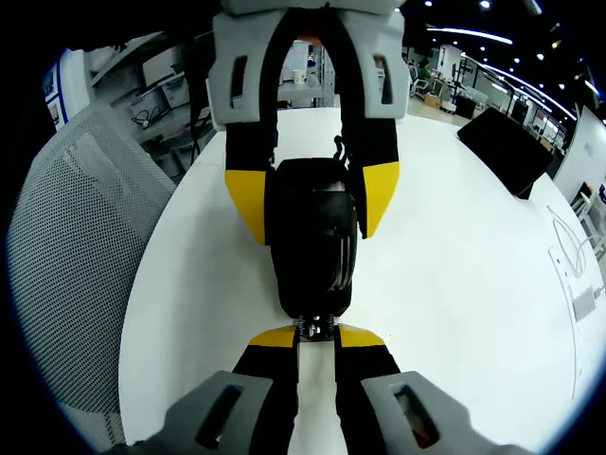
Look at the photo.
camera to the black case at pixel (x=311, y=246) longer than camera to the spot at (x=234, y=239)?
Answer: no
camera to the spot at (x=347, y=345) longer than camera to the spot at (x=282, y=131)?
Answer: no
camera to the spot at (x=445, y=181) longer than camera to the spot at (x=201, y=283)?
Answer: yes
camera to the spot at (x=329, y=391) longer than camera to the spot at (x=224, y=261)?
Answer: no
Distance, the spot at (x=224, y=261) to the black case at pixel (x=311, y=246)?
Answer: 10.3 centimeters
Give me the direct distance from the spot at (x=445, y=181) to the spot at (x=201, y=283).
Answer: 31.9 centimeters
